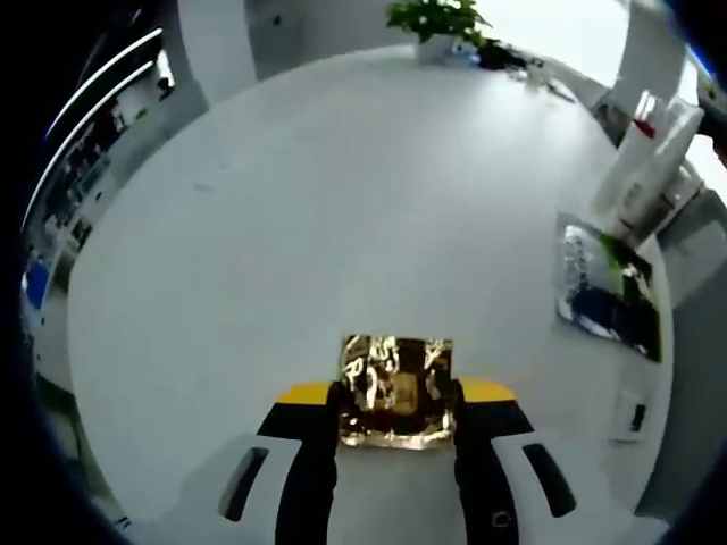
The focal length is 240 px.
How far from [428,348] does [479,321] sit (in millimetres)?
36

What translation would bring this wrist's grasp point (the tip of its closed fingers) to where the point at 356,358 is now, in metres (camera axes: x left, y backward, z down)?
(0.015, -0.003, -0.007)

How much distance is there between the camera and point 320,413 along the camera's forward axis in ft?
0.241

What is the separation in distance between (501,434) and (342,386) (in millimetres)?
85

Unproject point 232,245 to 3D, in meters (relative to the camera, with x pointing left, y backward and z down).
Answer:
(0.132, -0.173, -0.028)

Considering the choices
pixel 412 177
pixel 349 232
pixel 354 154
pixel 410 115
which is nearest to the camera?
pixel 349 232

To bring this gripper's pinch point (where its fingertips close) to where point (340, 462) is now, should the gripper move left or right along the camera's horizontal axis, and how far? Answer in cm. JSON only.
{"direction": "left", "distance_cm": 2.3}

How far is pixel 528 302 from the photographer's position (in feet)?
0.466

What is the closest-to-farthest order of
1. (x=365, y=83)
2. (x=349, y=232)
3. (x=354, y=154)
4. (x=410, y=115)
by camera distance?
(x=349, y=232), (x=354, y=154), (x=410, y=115), (x=365, y=83)

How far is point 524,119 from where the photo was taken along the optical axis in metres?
0.308

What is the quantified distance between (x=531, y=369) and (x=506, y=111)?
0.428m

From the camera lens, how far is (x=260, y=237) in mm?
175

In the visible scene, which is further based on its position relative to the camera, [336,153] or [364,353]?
[336,153]

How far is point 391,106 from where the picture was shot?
0.305 meters

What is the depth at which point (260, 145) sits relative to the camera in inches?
10.27

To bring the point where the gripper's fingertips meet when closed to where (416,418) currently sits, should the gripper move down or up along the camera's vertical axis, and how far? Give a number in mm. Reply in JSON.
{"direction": "down", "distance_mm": 21}

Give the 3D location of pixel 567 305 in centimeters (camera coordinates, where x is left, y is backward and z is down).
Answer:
(-12.9, -13.7, 1.9)

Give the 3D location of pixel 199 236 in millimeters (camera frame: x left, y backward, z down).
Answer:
(186, -182, -42)

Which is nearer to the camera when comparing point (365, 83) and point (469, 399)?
point (469, 399)

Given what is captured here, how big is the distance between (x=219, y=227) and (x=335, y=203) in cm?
11.7

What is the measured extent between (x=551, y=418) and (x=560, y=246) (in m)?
0.135

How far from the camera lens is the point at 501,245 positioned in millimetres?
165

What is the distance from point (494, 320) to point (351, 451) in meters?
0.113

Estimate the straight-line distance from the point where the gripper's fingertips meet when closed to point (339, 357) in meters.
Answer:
0.026

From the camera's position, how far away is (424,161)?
218mm

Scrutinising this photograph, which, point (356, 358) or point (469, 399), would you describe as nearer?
point (469, 399)

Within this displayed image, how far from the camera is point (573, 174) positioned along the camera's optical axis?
0.225m
